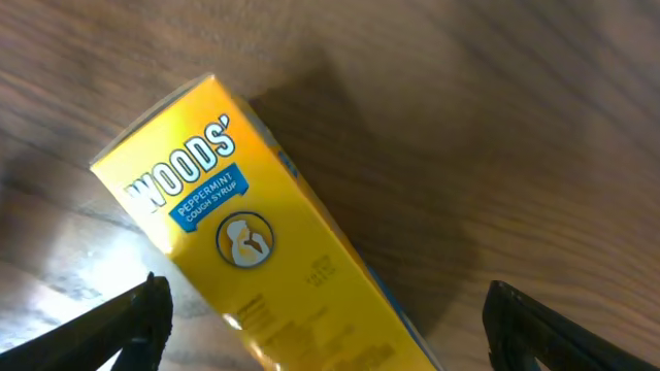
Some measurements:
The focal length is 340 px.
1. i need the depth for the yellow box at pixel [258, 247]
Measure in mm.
91 millimeters
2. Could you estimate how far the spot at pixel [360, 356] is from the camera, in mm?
98 millimeters
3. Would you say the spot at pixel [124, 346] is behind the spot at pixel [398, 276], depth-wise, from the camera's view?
nope
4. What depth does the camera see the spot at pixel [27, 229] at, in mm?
137 millimeters
